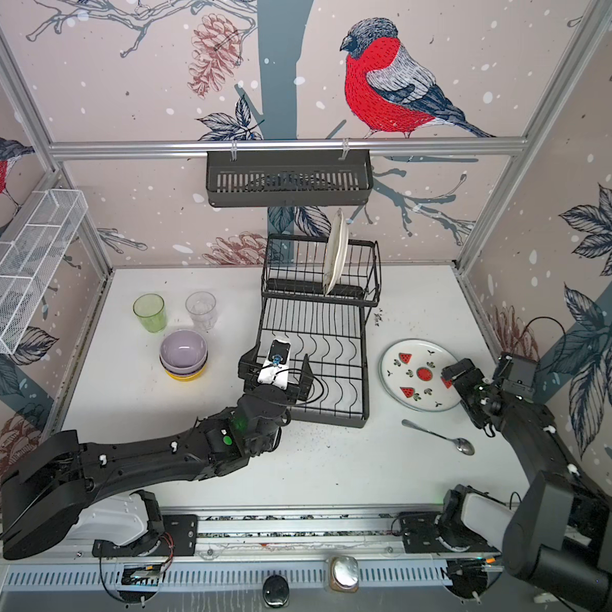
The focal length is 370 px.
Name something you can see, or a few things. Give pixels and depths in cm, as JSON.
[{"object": "lilac ceramic bowl", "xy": [184, 352], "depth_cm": 95.9}, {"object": "cream plate", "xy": [336, 258], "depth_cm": 76.7}, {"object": "green glass cup", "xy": [149, 308], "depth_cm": 102.7}, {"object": "clear glass cup", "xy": [201, 305], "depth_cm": 108.6}, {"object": "silver metal spoon", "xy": [465, 445], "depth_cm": 86.7}, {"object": "silver round button", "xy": [342, 569], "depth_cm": 62.2}]
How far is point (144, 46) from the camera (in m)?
0.800
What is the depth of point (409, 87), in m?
0.871
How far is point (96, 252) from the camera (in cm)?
119.6
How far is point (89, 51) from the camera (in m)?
0.810
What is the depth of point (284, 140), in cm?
96.3
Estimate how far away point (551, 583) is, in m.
0.407
